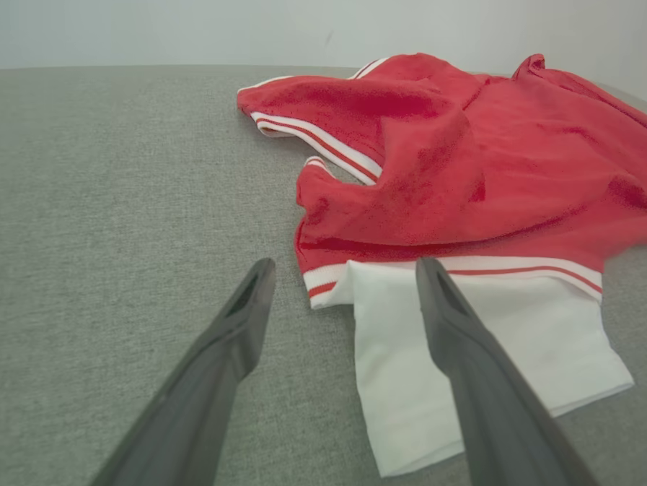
- the white panel at (405, 359)/the spot at (232, 106) farther from lens: spot at (232, 106)
- measured depth of the spot at (141, 36) (inches): 20.3
- the spot at (122, 254) camera distance (inches): 6.8
